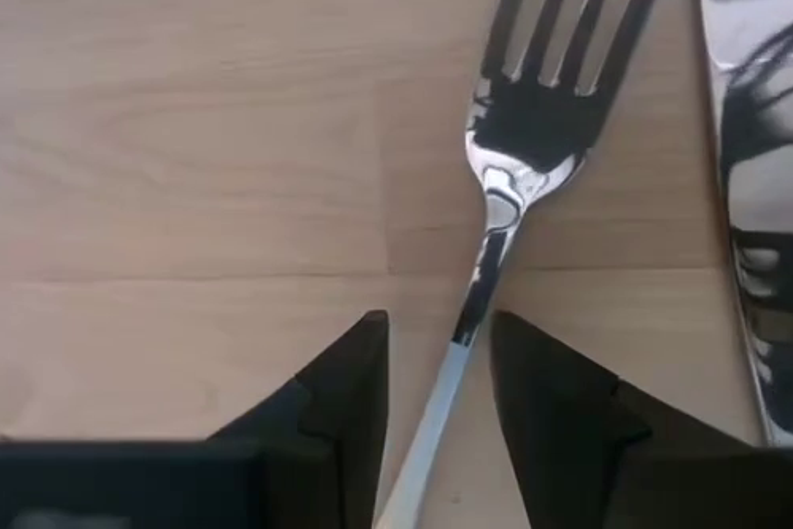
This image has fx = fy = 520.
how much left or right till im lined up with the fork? Right: 0.6 in
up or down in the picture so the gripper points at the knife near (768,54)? Up
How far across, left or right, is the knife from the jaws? Right: 2.0 in
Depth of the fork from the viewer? 3.7 in
